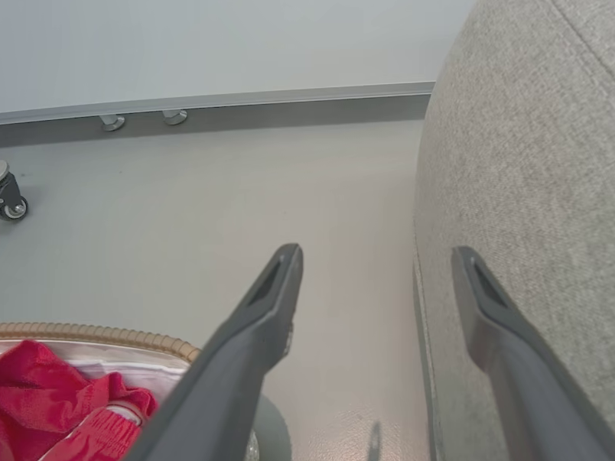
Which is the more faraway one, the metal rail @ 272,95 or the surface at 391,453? The metal rail @ 272,95.
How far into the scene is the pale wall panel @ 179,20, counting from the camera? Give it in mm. Approximately 526 mm.
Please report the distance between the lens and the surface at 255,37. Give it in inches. Approximately 21.0 in.
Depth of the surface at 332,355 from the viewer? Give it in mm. Approximately 415 mm.
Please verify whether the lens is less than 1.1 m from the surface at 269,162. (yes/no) Yes.
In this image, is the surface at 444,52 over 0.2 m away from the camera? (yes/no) Yes.
